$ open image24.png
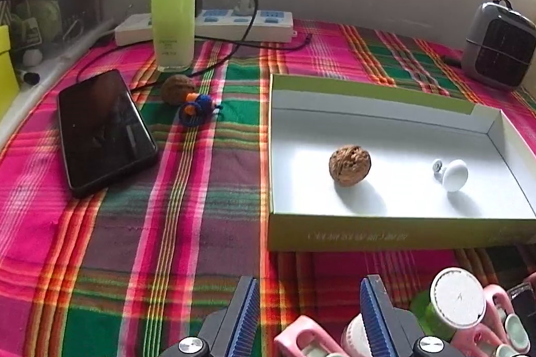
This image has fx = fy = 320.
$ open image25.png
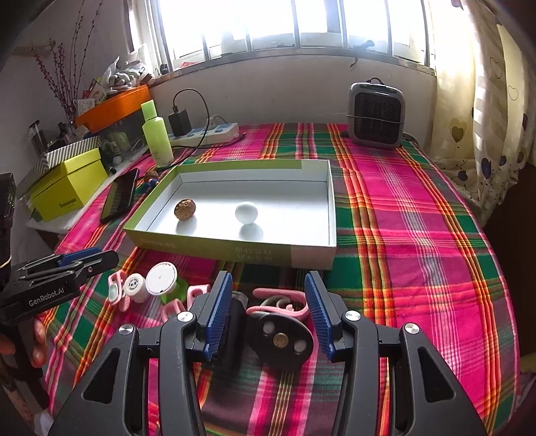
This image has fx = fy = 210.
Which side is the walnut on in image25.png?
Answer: left
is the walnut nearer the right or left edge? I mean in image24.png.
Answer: right
